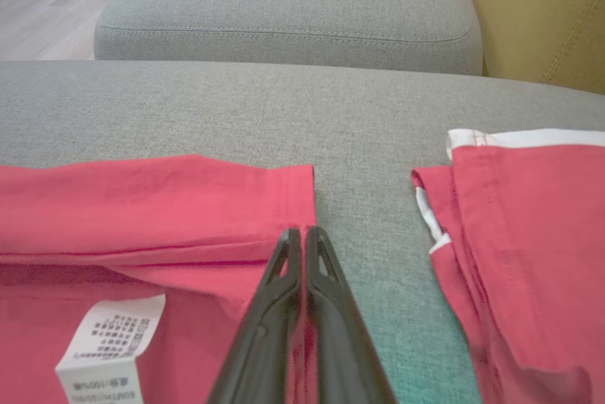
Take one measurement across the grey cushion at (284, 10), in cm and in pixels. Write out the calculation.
Real size ≈ 50.4 cm
Edge pixels: (107, 3), (478, 19)
Size in pixels = √((478 − 107)² + (19 − 3)²) = 371 px
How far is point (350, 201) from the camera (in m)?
0.160
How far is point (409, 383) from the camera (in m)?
0.112
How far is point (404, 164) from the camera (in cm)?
17.6
